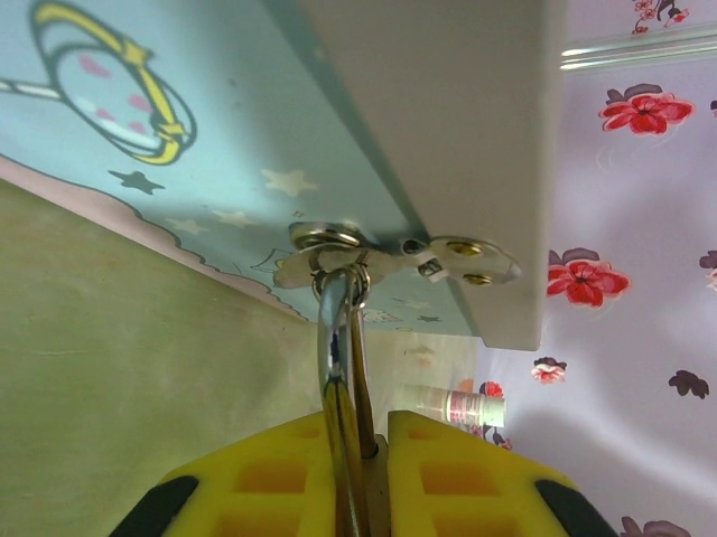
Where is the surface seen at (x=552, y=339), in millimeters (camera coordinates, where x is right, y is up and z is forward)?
(279, -102, 628)

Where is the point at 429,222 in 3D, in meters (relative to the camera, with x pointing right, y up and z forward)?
(0.011, 0.007, 0.069)

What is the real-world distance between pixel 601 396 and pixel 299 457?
2.082 feet

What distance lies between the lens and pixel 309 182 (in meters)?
0.064

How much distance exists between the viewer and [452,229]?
7.1 centimetres

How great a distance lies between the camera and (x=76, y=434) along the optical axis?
0.259ft

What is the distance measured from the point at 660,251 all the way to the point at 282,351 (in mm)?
645

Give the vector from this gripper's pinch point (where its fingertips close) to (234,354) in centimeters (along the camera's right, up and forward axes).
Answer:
(-3.5, 0.6, 2.5)

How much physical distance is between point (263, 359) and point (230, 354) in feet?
0.054

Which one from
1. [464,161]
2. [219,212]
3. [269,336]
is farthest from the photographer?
[269,336]

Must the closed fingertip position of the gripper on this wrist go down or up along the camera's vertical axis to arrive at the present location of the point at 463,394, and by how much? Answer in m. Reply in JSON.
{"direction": "down", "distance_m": 0.088}

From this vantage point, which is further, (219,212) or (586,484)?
(586,484)

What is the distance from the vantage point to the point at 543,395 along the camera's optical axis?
61.4cm

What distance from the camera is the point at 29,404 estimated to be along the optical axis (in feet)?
0.234

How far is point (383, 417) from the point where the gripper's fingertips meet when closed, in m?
0.155

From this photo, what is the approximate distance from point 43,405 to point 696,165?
2.556ft

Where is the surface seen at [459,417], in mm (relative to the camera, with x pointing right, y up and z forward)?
(93, -138, 403)

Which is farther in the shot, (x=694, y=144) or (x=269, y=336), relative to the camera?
(x=694, y=144)

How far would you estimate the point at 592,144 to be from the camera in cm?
67.5

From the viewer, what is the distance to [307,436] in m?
0.078

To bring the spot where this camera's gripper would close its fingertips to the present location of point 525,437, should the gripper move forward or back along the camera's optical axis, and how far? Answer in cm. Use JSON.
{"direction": "forward", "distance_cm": 51.4}

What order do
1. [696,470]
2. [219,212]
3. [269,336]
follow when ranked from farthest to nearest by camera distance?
[696,470] → [269,336] → [219,212]

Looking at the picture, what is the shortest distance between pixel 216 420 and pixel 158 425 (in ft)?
0.064

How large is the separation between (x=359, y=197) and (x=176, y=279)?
0.181 ft

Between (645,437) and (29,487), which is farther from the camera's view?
(645,437)

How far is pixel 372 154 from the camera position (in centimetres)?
5.6

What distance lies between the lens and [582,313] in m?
0.623
